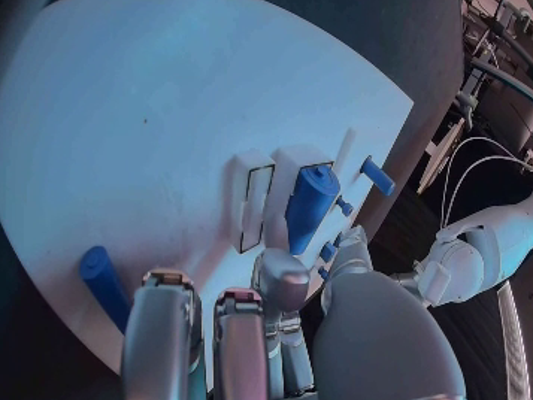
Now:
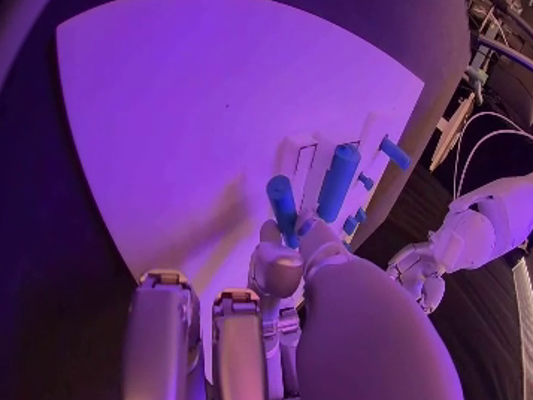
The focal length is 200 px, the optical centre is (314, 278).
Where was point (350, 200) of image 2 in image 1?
[325, 227]
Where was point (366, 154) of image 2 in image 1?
[345, 176]
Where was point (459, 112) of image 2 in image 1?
[448, 137]
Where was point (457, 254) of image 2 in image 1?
[443, 288]
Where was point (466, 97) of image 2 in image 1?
[456, 122]
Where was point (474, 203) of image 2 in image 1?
[462, 233]
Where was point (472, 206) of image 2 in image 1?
[460, 236]
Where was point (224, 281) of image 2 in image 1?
hidden
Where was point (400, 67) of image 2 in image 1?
[387, 81]
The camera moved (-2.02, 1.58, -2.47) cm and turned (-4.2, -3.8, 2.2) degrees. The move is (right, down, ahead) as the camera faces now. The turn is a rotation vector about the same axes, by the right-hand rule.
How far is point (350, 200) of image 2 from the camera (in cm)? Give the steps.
Same point in image 1: (325, 227)
Lens distortion: too large to triangulate
Depth by eye ≈ 27.8 cm
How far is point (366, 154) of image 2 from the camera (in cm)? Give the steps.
Same point in image 1: (345, 176)
Lens distortion: too large to triangulate
Depth by eye ≈ 22.7 cm
